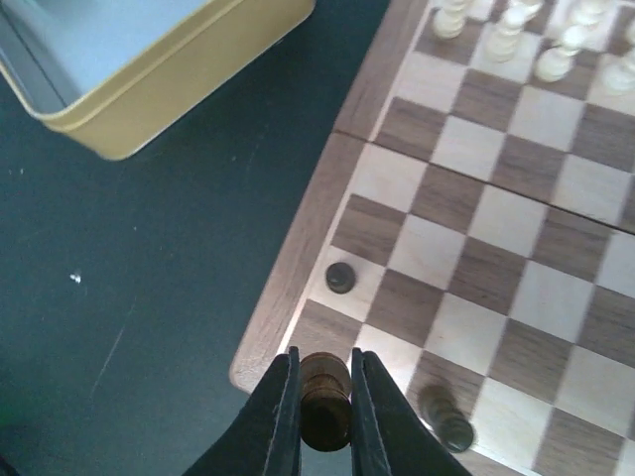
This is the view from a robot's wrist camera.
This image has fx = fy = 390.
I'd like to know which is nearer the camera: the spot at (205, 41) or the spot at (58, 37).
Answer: the spot at (205, 41)
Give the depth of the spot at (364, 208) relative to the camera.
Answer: around 20.0 cm
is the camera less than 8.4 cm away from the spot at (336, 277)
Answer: no
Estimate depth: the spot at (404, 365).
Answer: around 18.4 cm
